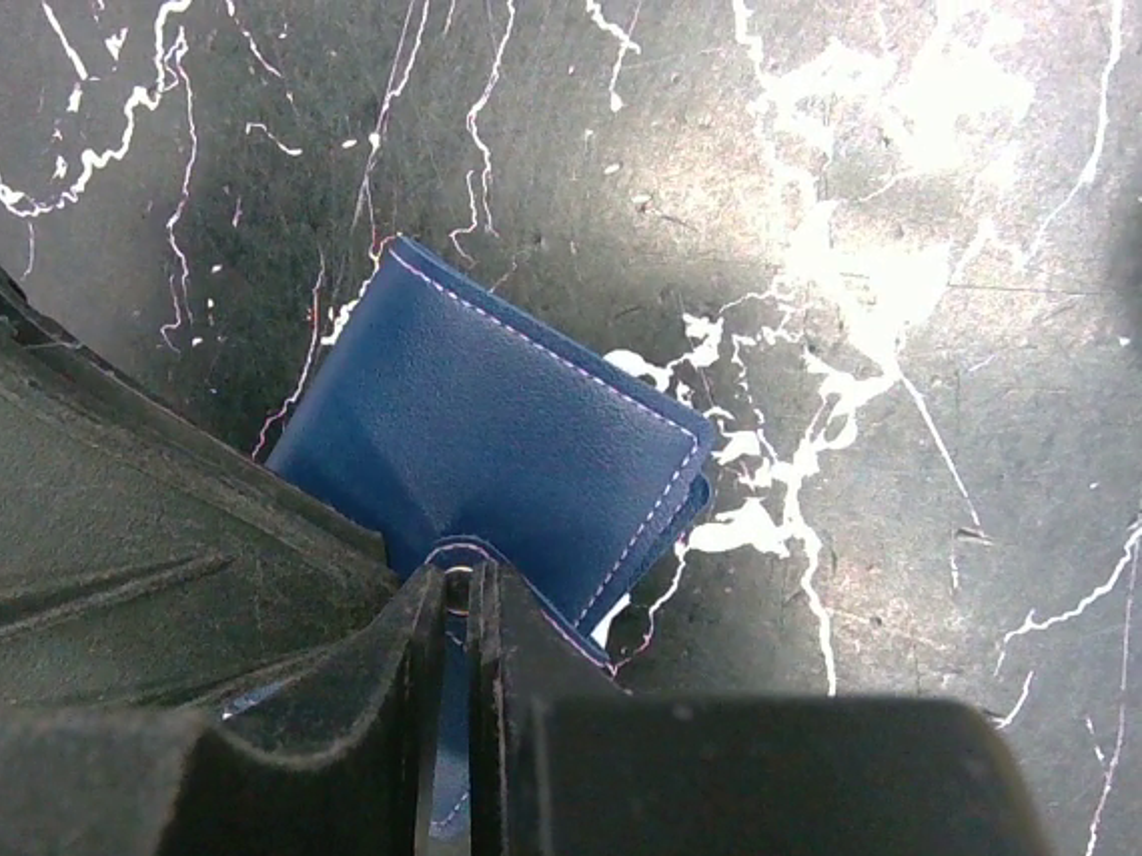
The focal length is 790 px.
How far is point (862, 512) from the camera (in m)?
0.15
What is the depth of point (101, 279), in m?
0.18
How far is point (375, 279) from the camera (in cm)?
14.9
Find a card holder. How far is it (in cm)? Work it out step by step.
Position in the image: (501, 430)
Endpoints: (326, 358), (655, 558)
Apparent span = √((655 - 326)² + (558 - 358)²) = 385 px
Real span ≈ 7.4 cm
Distance from the camera = focal length · real span / apparent span = 790 · 7.4 / 385 = 15.2 cm
